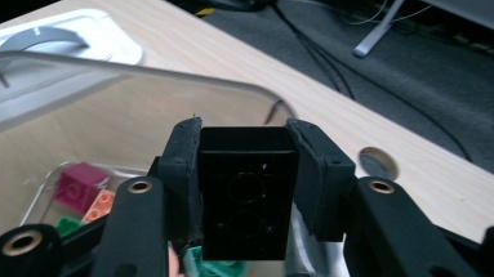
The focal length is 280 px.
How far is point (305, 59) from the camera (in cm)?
151.7
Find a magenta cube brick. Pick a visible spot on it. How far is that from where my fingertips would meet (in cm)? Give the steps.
Where the fingertips would meet: pixel (242, 138), depth ≈ 11.2 cm
Magenta cube brick: pixel (83, 181), depth ≈ 24.8 cm
Forward = object depth - fingertip depth = 24.8 - 11.2 = 13.6 cm
Right of the fingertips ≈ -13.0 cm
Down from the fingertips ≈ 4.6 cm
Total distance = √(forward² + right² + down²) = √(13.6² + (-13.0)² + 4.6²) = 19.4 cm
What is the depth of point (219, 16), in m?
1.69
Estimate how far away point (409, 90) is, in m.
1.46
